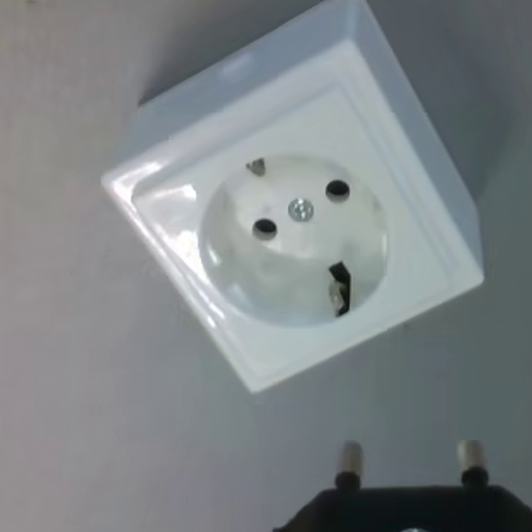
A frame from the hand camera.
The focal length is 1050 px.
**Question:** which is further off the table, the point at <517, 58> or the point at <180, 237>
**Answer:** It's the point at <180, 237>.

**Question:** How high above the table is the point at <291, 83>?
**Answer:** Its height is 51 millimeters.

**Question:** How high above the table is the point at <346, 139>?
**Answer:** Its height is 52 millimeters.

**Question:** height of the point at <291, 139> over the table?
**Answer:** Its height is 53 millimeters.

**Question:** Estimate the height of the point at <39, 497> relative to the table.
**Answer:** It's 0 millimeters up.

